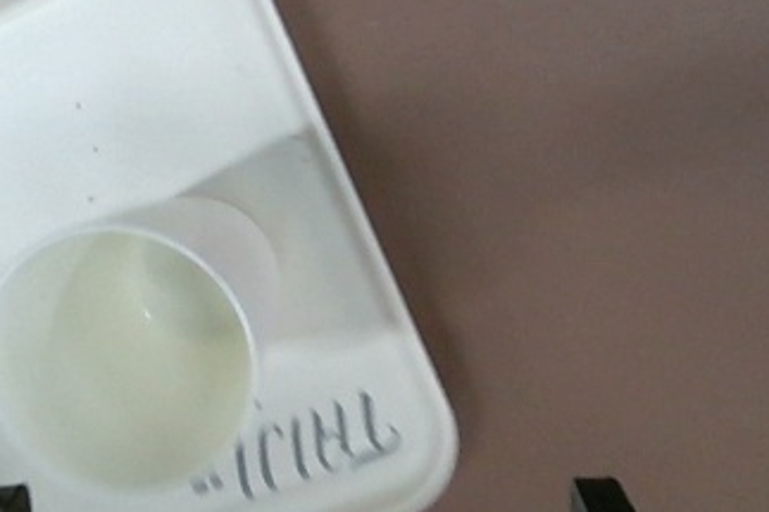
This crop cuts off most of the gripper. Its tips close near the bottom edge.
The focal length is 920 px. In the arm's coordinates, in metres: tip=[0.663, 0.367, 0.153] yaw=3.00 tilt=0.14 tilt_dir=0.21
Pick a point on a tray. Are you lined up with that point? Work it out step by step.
Tray: at (77, 91)
Where the gripper would land: (388, 266)
Gap right in the picture ≈ -0.104 m
Gap up in the picture ≈ 0.060 m
Picture right, in the arm's axes = (cos(yaw), sin(yaw)) = (cos(3.00), sin(3.00)) = (-0.990, 0.141)
Picture up, in the arm's axes = (-sin(yaw), cos(yaw)) = (-0.141, -0.990)
Move = gap right × picture right + gap up × picture up = -0.104 × (-0.990, 0.141) + 0.060 × (-0.141, -0.990) = (0.095, -0.074) m
New position = tip + move = (0.663, 0.367) + (0.095, -0.074) = (0.758, 0.293) m
Distance to move = √(0.095² + (-0.074)²) = 0.120 m
Lined up (within 0.02 m)? 0.120 ≥ 0.02, so no
